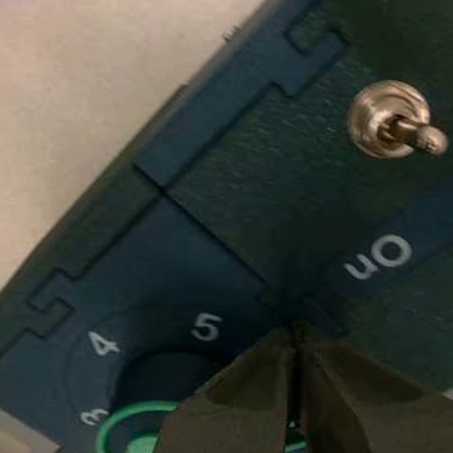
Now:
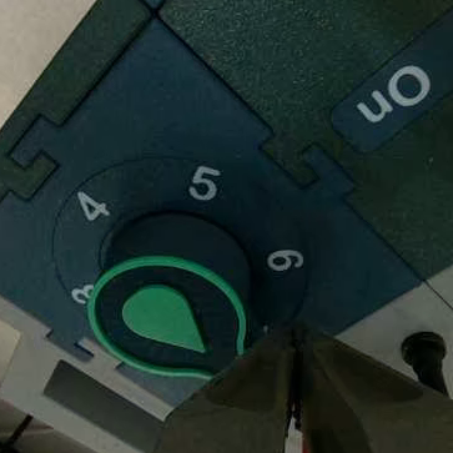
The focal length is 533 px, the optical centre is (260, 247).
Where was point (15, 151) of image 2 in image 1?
[33, 298]
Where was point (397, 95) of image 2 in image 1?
[380, 258]
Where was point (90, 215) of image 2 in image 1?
[101, 351]
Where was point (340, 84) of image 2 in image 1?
[329, 248]
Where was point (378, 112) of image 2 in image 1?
[364, 271]
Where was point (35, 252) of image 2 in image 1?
[48, 381]
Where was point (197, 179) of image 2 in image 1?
[200, 323]
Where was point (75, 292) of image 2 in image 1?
[84, 415]
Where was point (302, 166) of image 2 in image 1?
[296, 314]
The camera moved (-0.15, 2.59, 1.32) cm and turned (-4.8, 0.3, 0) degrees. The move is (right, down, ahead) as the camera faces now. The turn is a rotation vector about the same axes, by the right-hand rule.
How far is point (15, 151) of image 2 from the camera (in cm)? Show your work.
Match in image 1: (33, 298)
Lens distortion: small
Without the rotation = (33, 298) rotated by (4.8, -0.3, 0) degrees = (31, 253)
Disparity in y = 253 - 151 = 102 px
Pixels from centre = 253 - 247 = 6 px
Depth = (focal length * move down - pixels from centre * move ahead) / disparity = (533 * 2.59 - 6 * 1.32) / 102 = (1380.47 - 7.92) / 102 = 1372.55 / 102 = 13.5 cm
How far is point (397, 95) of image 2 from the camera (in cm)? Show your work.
Match in image 1: (380, 258)
Lens distortion: small
Without the rotation = (380, 258) rotated by (4.8, -0.3, 0) degrees = (377, 213)
Disparity in y = 213 - 95 = 118 px
Pixels from centre = 213 - 247 = -34 px
Depth = (focal length * move down - pixels from centre * move ahead) / disparity = (533 * 2.59 - (-34) * 1.32) / 118 = (1380.47 - (-44.88)) / 118 = 1425.35 / 118 = 12.1 cm
